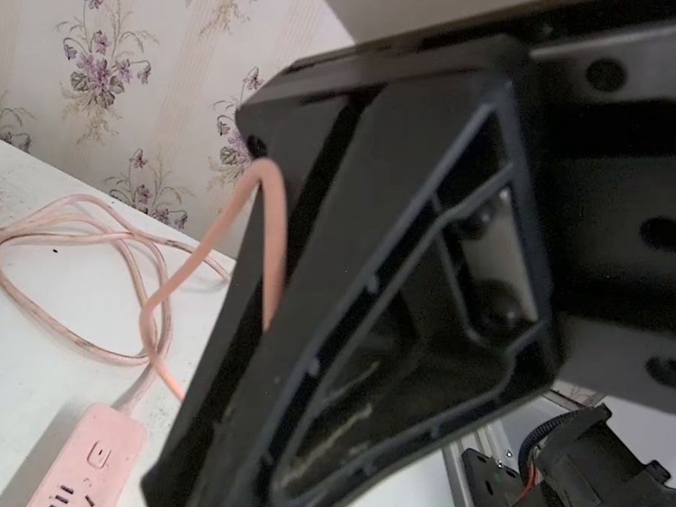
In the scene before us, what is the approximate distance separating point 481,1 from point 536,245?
4.4 centimetres

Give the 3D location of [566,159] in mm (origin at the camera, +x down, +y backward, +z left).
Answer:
(-15, -97, -37)

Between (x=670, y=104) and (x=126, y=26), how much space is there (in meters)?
0.631

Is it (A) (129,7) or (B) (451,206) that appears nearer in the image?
(B) (451,206)

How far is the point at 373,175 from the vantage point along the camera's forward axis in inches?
3.49

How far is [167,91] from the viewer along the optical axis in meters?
0.623

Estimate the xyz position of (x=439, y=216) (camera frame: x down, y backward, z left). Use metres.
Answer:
(-0.005, -0.085, -0.015)

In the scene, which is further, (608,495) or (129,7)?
(129,7)

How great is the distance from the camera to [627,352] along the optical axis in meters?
0.106

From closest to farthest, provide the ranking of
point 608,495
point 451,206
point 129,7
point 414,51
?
1. point 451,206
2. point 414,51
3. point 608,495
4. point 129,7

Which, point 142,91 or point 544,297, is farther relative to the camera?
point 142,91

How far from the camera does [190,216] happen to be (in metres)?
0.690

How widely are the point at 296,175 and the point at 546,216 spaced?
0.147ft

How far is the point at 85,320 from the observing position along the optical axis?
0.410 metres

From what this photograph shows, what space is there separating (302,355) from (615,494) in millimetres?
422

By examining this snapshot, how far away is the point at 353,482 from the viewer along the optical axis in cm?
9.3

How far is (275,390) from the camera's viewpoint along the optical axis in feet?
0.253

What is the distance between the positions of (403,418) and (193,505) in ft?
0.142

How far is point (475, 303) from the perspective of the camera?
105 millimetres

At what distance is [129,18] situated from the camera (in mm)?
586

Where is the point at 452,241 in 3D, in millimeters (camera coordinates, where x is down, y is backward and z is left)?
(-2, -97, -19)

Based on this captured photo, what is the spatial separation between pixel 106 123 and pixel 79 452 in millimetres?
467

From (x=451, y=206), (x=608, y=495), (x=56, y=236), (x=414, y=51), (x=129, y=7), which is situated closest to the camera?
(x=451, y=206)
